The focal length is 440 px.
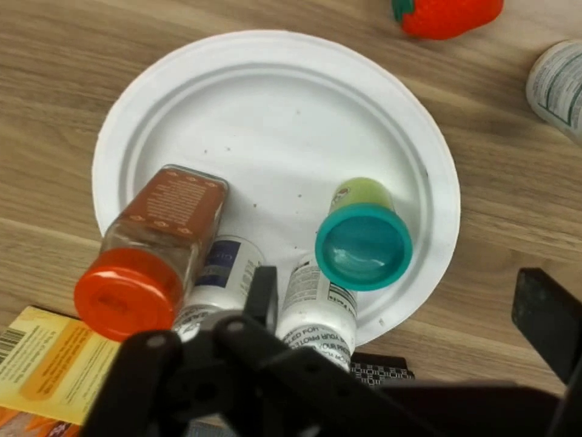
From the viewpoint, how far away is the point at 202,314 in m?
0.24

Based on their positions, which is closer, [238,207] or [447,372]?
[238,207]

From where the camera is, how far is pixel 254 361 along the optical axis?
9.9 cm

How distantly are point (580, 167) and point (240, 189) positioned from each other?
0.20 m

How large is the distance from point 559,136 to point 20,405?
0.36 metres

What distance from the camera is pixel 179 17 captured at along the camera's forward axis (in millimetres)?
237

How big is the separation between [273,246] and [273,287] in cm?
16.1

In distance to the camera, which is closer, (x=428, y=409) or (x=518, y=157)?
(x=428, y=409)

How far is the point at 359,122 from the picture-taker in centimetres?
25.0

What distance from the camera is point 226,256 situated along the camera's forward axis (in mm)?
277

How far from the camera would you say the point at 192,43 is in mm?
227

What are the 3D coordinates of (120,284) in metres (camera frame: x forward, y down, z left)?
(0.190, 0.028, 0.071)

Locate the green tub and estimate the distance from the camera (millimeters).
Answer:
(362, 243), 231 millimeters

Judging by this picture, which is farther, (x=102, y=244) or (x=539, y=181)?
(x=539, y=181)

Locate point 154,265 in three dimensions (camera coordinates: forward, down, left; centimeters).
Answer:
(19.6, 2.0, 5.9)

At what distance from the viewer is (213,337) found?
113 mm

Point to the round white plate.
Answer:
(287, 131)

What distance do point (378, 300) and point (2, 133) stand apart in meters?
0.26

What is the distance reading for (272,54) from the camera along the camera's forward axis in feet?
0.73
